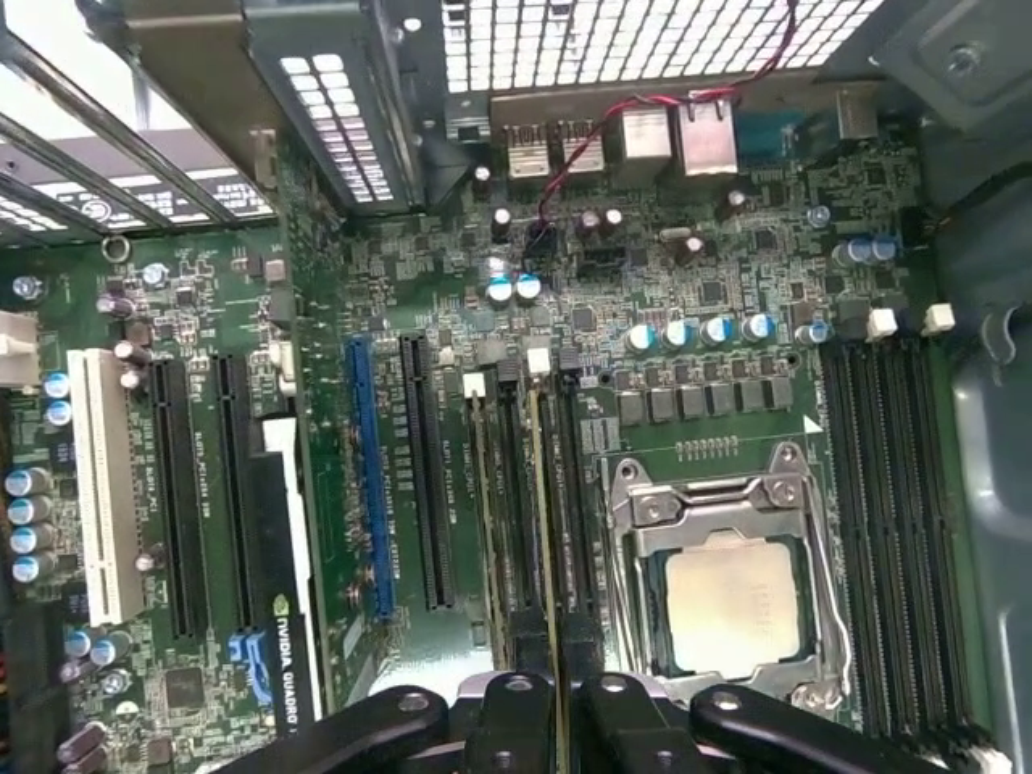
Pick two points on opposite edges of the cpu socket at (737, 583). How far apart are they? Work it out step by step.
Actual size ≈ 7.5 cm
Edges: (614, 595), (830, 575)
Apparent size = √((830 − 614)² + (595 − 575)²) = 217 px
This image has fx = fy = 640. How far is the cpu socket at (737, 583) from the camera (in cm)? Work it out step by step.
Distance = focal length × actual size / apparent size = 640 × 7.5 / 217 = 22.1 cm
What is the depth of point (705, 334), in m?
0.217
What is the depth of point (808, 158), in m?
0.224
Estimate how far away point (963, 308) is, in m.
0.217
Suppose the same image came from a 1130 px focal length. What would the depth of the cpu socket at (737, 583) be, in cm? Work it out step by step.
Distance = focal length × actual size / apparent size = 1130 × 7.5 / 217 = 39.1 cm
